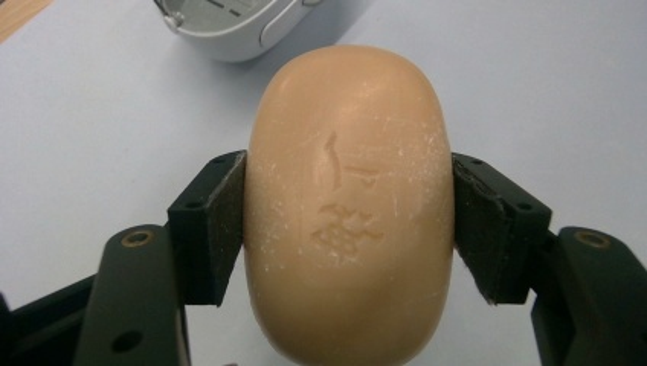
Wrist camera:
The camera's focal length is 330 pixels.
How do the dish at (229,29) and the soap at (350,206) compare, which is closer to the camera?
The soap

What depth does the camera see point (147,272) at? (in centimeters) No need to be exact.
Approximately 6 cm

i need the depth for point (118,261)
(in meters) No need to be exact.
Approximately 0.06 m

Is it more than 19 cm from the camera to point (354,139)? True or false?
False

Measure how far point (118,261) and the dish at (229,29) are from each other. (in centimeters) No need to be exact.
Approximately 15 cm

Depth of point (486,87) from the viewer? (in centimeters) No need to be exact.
Approximately 21 cm

